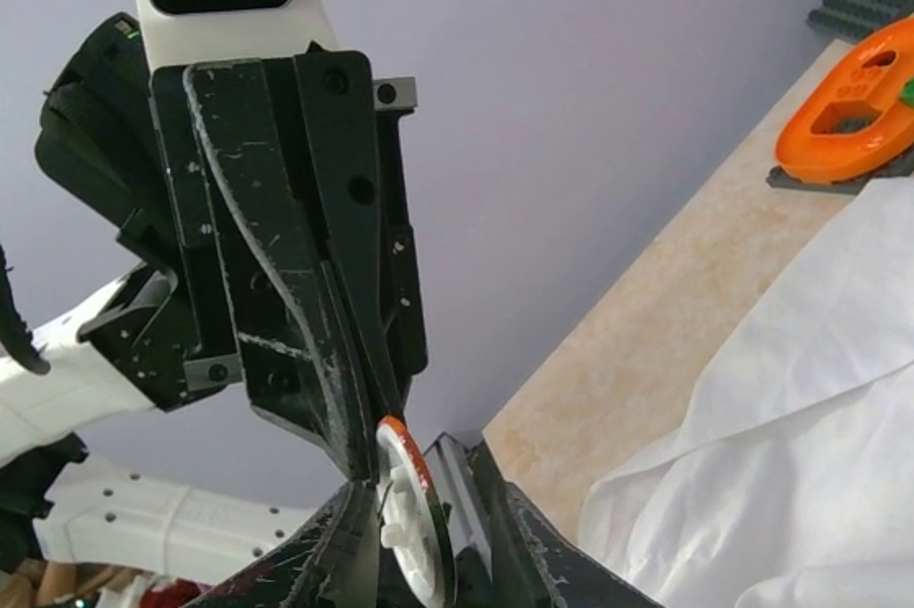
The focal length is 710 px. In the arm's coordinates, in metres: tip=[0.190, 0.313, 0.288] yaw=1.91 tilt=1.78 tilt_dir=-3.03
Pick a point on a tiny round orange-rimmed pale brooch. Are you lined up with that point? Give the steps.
Tiny round orange-rimmed pale brooch: at (412, 523)
Going straight down, the gripper lands at: (431, 494)
Gap right in the picture ≈ -0.006 m
Gap up in the picture ≈ -0.004 m
Picture right, in the arm's axes = (cos(yaw), sin(yaw)) = (cos(1.91), sin(1.91)) = (-0.333, 0.943)
Picture up, in the arm's axes = (-sin(yaw), cos(yaw)) = (-0.943, -0.333)
Move = gap right × picture right + gap up × picture up = -0.006 × (-0.333, 0.943) + (-0.004) × (-0.943, -0.333) = (0.006, -0.004) m
Target = tip + move = (0.190, 0.313) + (0.006, -0.004) = (0.196, 0.309) m
Length of the move = √(0.006² + (-0.004)²) = 0.007 m
Lined up (within 0.02 m)? 0.007 < 0.02, so yes
